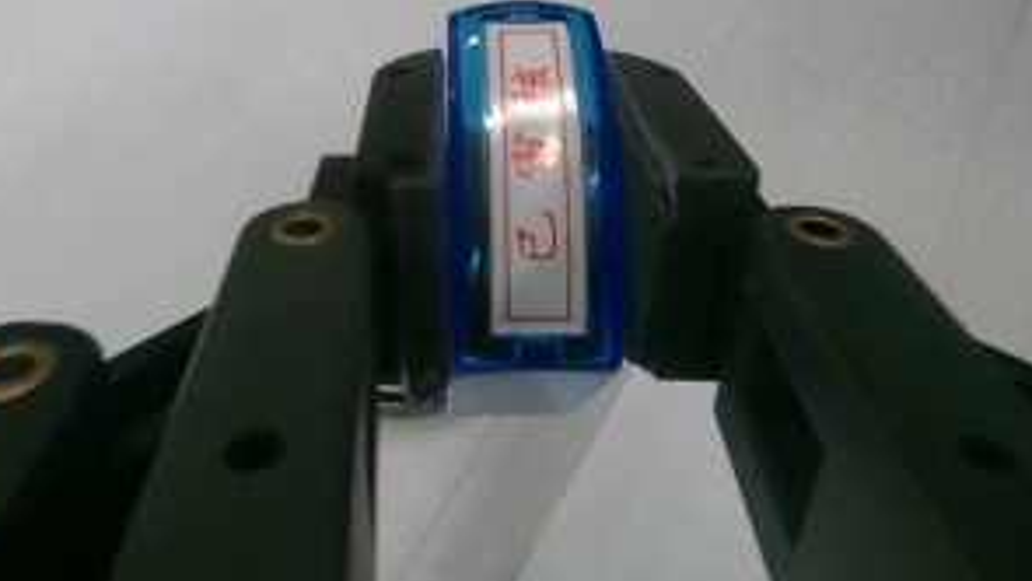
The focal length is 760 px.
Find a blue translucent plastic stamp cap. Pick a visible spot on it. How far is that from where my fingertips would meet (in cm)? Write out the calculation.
Where the fingertips would meet: pixel (502, 156), depth ≈ 10.8 cm
Blue translucent plastic stamp cap: pixel (533, 127), depth ≈ 10.0 cm
Ahead = object depth - fingertip depth = 10.0 - 10.8 = -0.8 cm
Right of the fingertips ≈ 0.4 cm
Down from the fingertips ≈ -0.3 cm
Distance = √(ahead² + right² + down²) = √((-0.8)² + 0.4² + (-0.3)²) = 0.9 cm
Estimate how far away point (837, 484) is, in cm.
6.1
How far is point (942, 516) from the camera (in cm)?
4.8
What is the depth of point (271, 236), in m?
0.08
